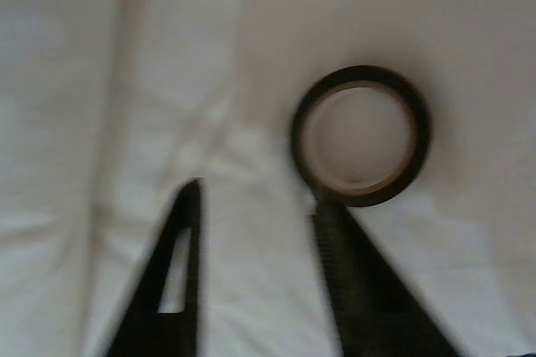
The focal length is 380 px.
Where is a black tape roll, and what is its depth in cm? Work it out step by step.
Position in the image: (365, 75)
Endpoints: (290, 136), (431, 136)
Size in pixels = 431 − 290 = 141 px
Real size ≈ 5.7 cm
Distance = focal length × real size / size in pixels = 380 × 5.7 / 141 = 15.4 cm
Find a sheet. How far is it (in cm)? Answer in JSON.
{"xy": [489, 233], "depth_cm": 15.3}
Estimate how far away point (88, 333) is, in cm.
27.4
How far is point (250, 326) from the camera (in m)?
0.219
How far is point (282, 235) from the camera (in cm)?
19.3
